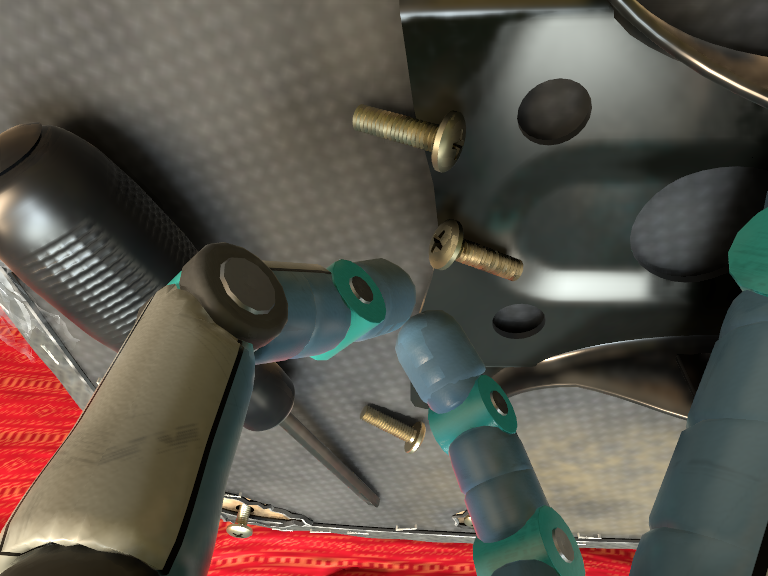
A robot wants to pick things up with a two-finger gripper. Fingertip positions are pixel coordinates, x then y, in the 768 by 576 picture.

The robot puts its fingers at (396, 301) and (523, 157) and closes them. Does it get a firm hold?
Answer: Yes

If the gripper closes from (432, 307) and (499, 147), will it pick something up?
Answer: Yes

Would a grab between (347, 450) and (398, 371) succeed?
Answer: No

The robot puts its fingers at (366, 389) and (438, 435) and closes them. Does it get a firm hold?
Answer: Yes

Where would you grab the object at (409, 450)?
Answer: [[365, 446], [461, 403]]

